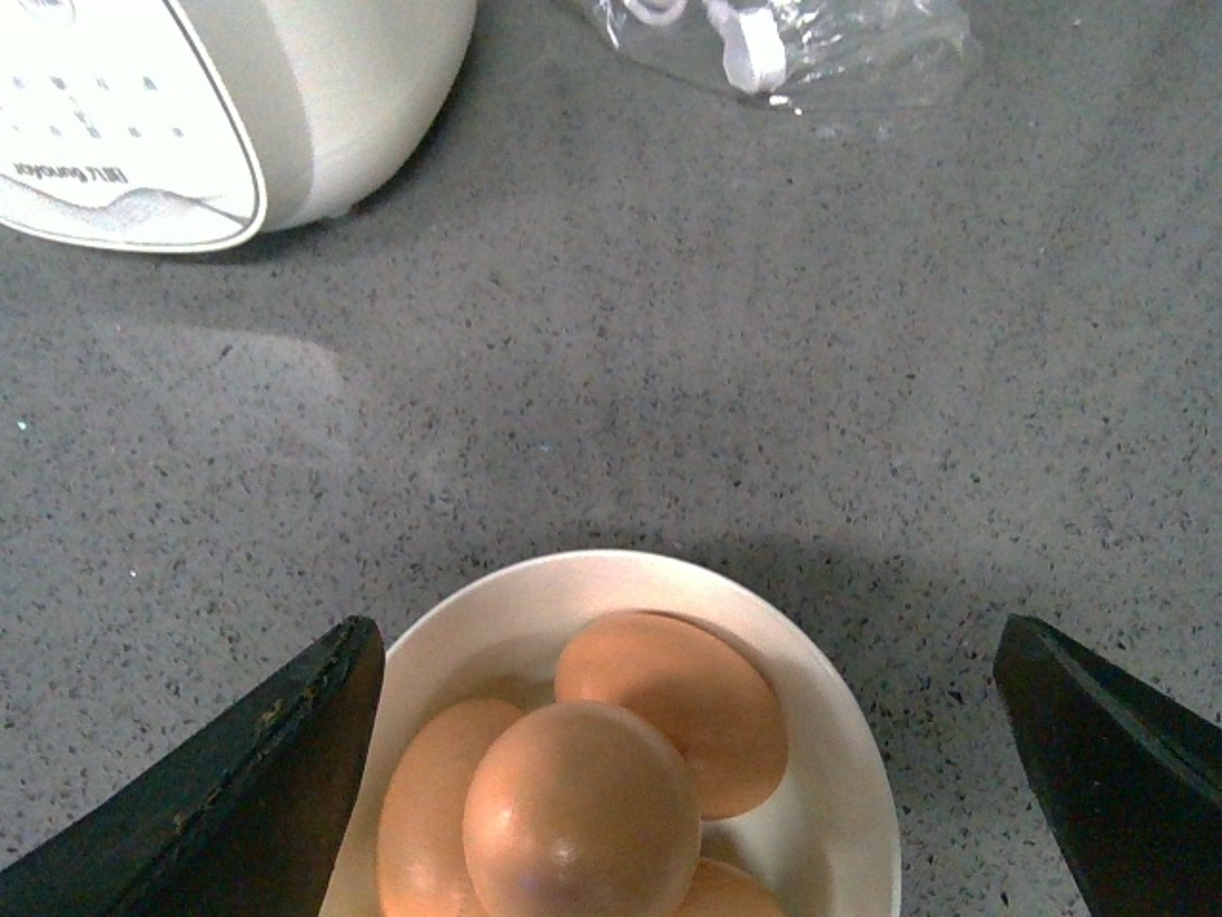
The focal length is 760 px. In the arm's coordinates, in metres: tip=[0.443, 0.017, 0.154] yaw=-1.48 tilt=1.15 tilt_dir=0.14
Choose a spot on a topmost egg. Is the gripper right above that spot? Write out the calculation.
Topmost egg: pixel (577, 812)
Going straight down, the gripper lands at: (681, 735)
Error right in the picture ≈ -0.016 m
Error up in the picture ≈ -0.015 m
Picture right, in the arm's axes = (cos(yaw), sin(yaw)) = (cos(-1.48), sin(-1.48)) = (0.091, -0.996)
Picture up, in the arm's axes = (-sin(yaw), cos(yaw)) = (0.996, 0.091)
Move = error right × picture right + error up × picture up = -0.016 × (0.091, -0.996) + (-0.015) × (0.996, 0.091) = (-0.016, 0.015) m
Goal = tip + move = (0.443, 0.017) + (-0.016, 0.015) = (0.427, 0.032) m
Distance to move = √((-0.016)² + 0.015²) = 0.022 m
Lined up (within 0.02 m)? 0.022 ≥ 0.02, so no
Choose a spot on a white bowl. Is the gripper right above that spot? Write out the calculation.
White bowl: pixel (841, 726)
Going straight down, the gripper lands at: (681, 735)
Error right in the picture ≈ 0.033 m
Error up in the picture ≈ 0.008 m
Picture right, in the arm's axes = (cos(yaw), sin(yaw)) = (cos(-1.48), sin(-1.48)) = (0.091, -0.996)
Picture up, in the arm's axes = (-sin(yaw), cos(yaw)) = (0.996, 0.091)
Move = error right × picture right + error up × picture up = 0.033 × (0.091, -0.996) + 0.008 × (0.996, 0.091) = (0.011, -0.032) m
Goal = tip + move = (0.443, 0.017) + (0.011, -0.032) = (0.454, -0.015) m
Distance to move = √(0.011² + (-0.032)²) = 0.034 m
Lined up (within 0.02 m)? 0.034 ≥ 0.02, so no
